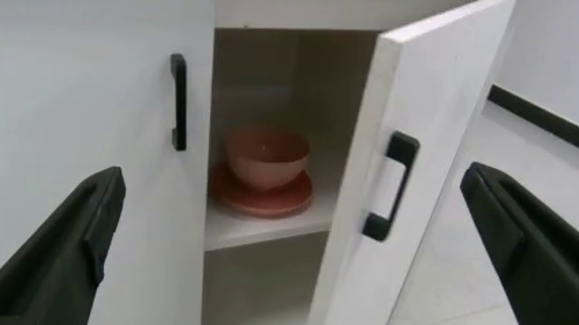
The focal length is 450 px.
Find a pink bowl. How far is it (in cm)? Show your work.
Pixel: (268, 152)
Opposite edges: (228, 159), (306, 159)
Apparent size = 306 - 228 = 78 px
Actual size: about 13.2 cm
Depth = focal length * actual size / apparent size = 450 * 13.2 / 78 = 76.2 cm
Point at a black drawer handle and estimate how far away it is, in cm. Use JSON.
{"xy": [404, 146], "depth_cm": 34.6}
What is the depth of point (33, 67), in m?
0.404
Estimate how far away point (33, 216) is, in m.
0.485
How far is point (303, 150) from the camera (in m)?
0.751
